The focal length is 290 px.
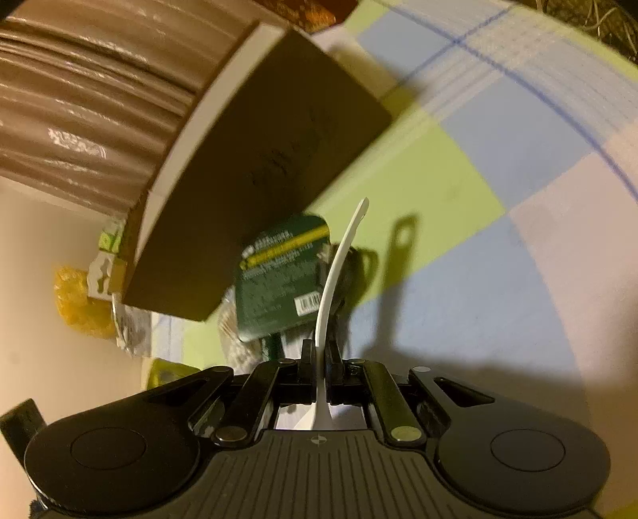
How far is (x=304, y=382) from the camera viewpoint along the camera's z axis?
9.5 cm

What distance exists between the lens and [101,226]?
176.3 centimetres

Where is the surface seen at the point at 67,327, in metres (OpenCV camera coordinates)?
(-1.482, 0.314, 1.273)

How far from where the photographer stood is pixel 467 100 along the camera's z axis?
6.96 inches

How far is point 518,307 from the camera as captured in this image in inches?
4.95

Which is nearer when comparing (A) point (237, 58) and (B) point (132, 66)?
(A) point (237, 58)

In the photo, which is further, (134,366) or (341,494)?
(134,366)

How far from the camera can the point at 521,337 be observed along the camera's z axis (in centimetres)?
12.0

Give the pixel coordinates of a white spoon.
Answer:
(339, 263)

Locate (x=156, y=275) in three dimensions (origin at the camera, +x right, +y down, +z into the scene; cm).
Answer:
(-17.5, 0.1, 29.1)

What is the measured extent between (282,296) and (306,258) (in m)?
0.037

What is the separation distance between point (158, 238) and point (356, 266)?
18.7 centimetres

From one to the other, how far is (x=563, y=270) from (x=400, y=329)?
0.103 m

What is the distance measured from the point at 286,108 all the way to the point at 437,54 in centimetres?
15.9

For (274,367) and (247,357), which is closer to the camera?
(274,367)

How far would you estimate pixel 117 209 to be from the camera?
1.766 metres

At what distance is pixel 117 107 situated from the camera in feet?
3.777

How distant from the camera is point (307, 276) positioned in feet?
0.770
